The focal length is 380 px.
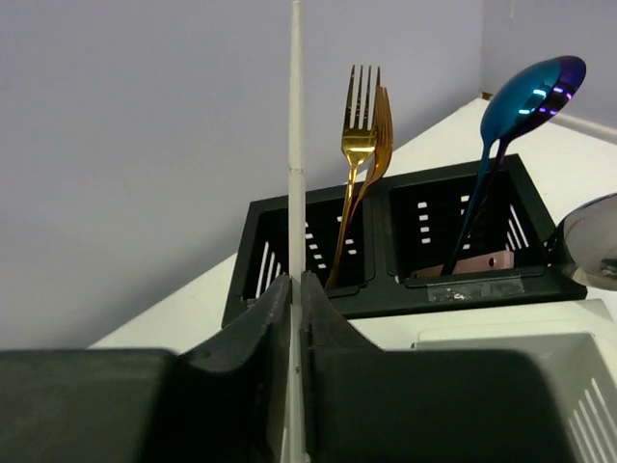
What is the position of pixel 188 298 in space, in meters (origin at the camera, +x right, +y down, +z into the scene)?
(-0.140, 0.073, 0.436)

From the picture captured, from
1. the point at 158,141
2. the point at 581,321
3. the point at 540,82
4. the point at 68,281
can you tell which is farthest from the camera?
the point at 68,281

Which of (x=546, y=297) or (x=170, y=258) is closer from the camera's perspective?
(x=546, y=297)

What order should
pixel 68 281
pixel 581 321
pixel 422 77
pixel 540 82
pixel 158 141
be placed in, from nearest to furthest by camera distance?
1. pixel 581 321
2. pixel 540 82
3. pixel 158 141
4. pixel 68 281
5. pixel 422 77

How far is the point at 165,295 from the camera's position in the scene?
1.519 feet

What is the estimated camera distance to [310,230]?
28.9 cm

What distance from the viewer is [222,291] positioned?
0.42 metres

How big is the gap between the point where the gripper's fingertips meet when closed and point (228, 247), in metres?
0.34

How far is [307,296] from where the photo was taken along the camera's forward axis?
0.12 m

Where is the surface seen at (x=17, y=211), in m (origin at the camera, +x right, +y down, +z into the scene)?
(-0.264, -0.021, 0.340)

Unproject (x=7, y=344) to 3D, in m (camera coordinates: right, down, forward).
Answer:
(-0.322, 0.117, 0.400)

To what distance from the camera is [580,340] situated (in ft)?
0.53

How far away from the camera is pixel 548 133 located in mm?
449

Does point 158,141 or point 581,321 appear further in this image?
point 158,141

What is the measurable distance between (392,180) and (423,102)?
0.30 metres

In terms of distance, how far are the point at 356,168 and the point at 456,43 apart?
13.42 inches

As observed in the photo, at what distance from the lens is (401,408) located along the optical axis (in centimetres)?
3.1

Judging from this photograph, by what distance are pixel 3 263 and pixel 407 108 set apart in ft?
1.58

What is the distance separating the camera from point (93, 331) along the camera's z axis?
1.451 feet

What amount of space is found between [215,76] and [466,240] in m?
0.27

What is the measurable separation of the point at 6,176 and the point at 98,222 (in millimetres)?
84

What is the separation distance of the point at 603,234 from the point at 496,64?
450 mm

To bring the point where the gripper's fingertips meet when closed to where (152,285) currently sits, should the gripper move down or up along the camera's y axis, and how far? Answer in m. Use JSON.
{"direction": "down", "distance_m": 0.042}

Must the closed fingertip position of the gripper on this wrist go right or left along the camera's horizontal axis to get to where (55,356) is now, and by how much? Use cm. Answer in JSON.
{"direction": "left", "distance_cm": 1.8}

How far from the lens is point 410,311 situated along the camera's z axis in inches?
7.63

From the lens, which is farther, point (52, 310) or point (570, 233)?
point (52, 310)

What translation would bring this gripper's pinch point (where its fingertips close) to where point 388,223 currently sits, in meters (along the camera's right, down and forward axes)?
(0.053, -0.026, 0.084)
